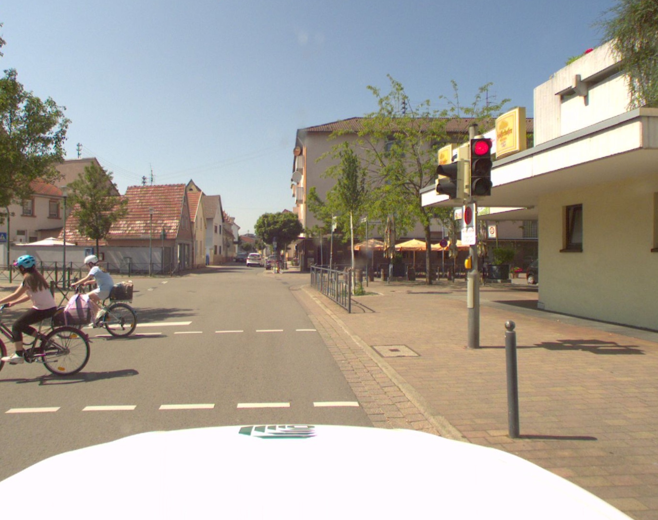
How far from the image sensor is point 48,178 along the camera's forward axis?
1225 cm

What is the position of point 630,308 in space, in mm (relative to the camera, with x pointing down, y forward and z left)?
(870, 9312, -5369)

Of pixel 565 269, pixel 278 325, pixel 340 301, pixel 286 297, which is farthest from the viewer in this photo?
pixel 286 297

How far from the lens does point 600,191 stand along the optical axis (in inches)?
394

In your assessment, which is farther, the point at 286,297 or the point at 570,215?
the point at 286,297

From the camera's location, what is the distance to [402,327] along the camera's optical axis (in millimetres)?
8922

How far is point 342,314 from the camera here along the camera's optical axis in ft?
36.0

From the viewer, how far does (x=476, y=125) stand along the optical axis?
23.6 feet

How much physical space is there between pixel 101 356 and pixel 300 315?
5.63 meters

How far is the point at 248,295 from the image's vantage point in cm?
1707

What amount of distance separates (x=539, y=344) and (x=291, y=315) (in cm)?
535

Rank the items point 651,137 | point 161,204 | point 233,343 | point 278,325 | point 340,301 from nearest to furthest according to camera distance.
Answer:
point 651,137 → point 233,343 → point 278,325 → point 340,301 → point 161,204

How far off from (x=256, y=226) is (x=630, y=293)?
3175cm

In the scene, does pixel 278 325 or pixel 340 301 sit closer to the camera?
pixel 278 325

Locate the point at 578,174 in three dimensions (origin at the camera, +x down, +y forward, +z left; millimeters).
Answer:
(-1488, 8748, -4237)

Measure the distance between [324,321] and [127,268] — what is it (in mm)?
27088

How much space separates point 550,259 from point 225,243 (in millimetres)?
62342

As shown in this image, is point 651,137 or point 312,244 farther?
point 312,244

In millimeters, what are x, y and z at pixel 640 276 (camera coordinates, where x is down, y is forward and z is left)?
(278, 9133, -5429)

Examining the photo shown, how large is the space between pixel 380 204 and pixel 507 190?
36.0 ft

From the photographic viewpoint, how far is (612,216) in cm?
966

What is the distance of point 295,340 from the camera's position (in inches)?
304

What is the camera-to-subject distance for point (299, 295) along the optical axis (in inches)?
688
